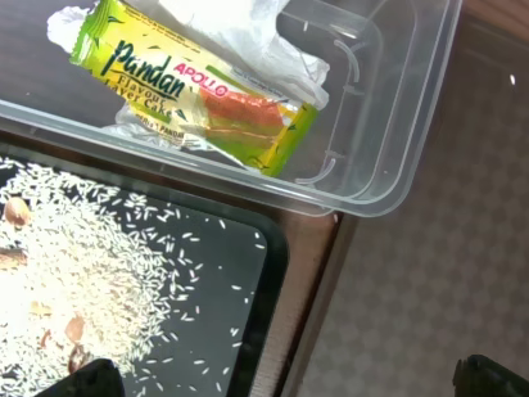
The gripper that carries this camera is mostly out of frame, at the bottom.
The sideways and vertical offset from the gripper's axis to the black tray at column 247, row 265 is 2.6 centimeters to the left and 7.6 centimeters down.
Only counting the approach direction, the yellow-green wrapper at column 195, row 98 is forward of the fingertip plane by 18.7 centimeters.
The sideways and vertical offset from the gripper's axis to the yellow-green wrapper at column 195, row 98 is 5.3 centimeters to the left and 3.5 centimeters up.
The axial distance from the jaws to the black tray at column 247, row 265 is 17.9 centimeters.
